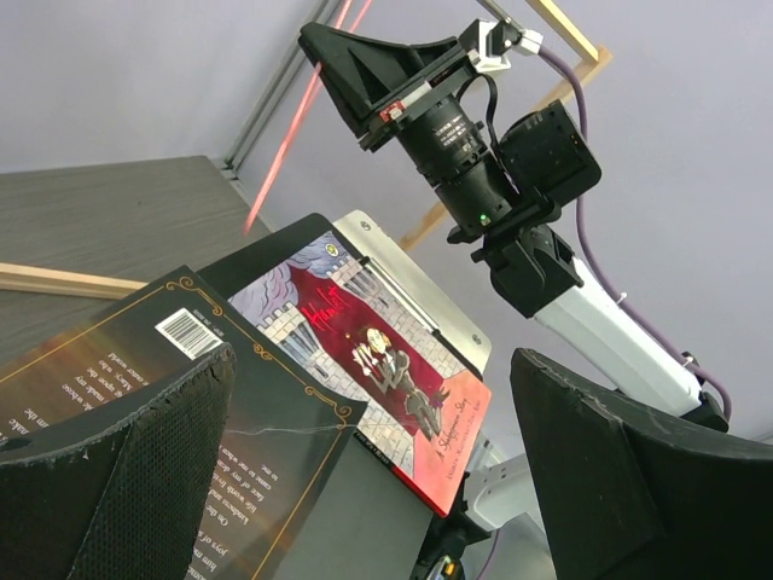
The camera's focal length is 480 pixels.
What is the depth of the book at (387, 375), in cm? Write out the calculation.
Physical span ≈ 21.9 cm
Edge pixels: (260, 241), (467, 460)
Span in the image = √((467 − 260)² + (460 − 241)²) = 301 px
Distance = focal length × physical span ÷ span in the image = 480 × 21.9 ÷ 301 = 34.9 cm
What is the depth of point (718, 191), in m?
0.67
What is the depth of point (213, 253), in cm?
81.0
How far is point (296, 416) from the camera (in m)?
0.26
